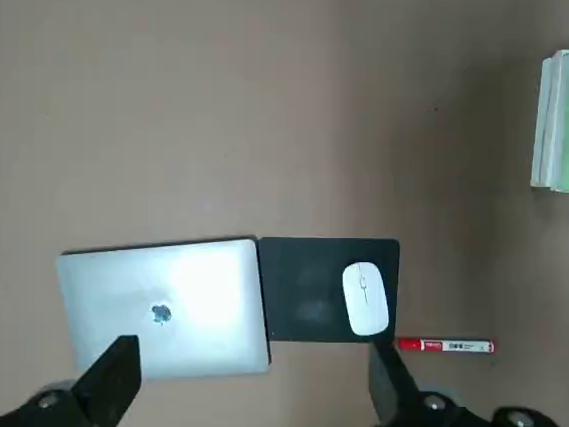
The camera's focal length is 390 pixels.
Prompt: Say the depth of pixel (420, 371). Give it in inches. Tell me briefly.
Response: From where the picture was taken, pixel (420, 371) is about 23.8 inches away.

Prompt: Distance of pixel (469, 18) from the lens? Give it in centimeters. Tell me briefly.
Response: In this image, the depth of pixel (469, 18) is roughly 52.5 centimeters.

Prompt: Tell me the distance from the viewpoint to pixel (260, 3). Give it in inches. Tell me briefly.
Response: Pixel (260, 3) sits 20.8 inches from the camera.

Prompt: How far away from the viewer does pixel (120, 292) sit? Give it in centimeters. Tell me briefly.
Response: The range from the camera to pixel (120, 292) is 58.8 centimeters.

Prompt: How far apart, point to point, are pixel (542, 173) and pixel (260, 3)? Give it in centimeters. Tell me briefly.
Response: As the crow flies, pixel (542, 173) to pixel (260, 3) is 44.3 centimeters.

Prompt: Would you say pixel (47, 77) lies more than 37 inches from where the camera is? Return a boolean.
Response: false

